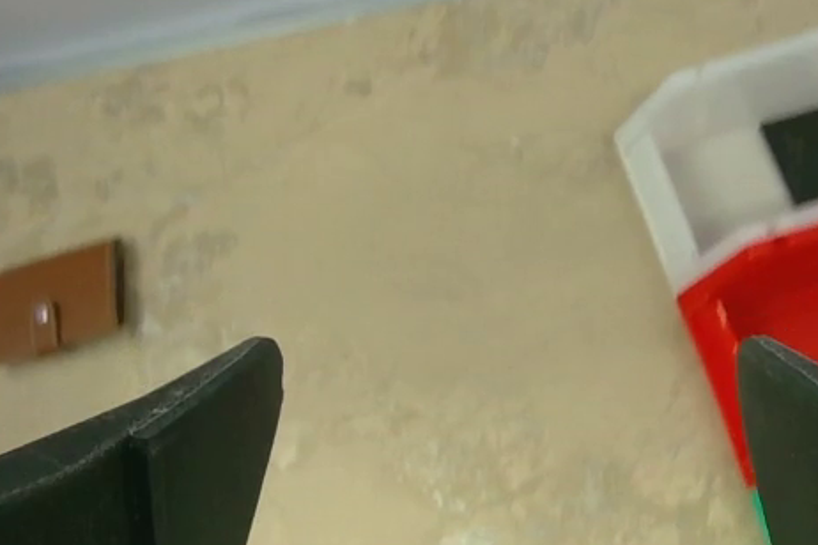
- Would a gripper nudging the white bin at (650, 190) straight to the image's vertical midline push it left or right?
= left
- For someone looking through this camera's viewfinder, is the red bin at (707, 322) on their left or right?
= right
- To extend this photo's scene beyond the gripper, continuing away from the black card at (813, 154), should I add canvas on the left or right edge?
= left
